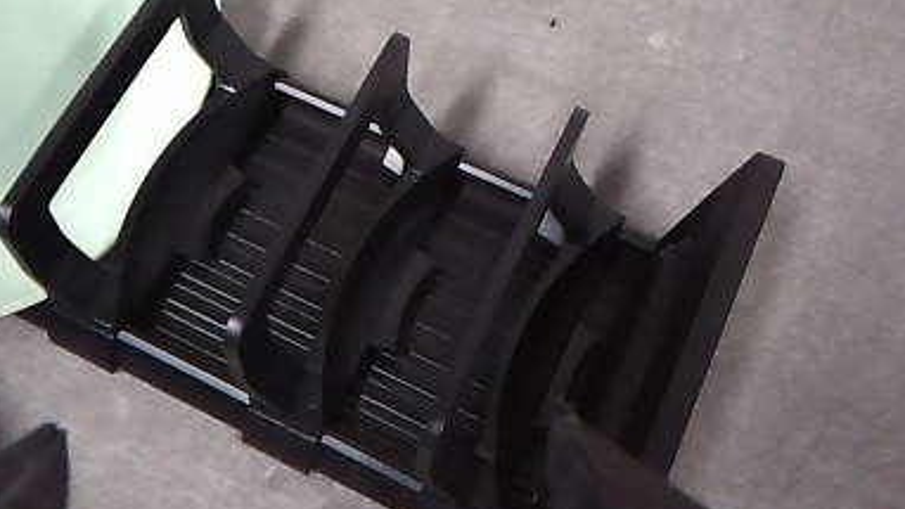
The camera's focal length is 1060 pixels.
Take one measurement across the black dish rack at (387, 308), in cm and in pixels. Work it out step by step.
Physical span ≈ 17.8 cm
Edge pixels: (88, 80), (695, 397)
Apparent span = √((695 - 88)² + (397 - 80)²) = 685 px
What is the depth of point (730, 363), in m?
0.341
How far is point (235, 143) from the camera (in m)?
0.356
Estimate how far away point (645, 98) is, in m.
0.384
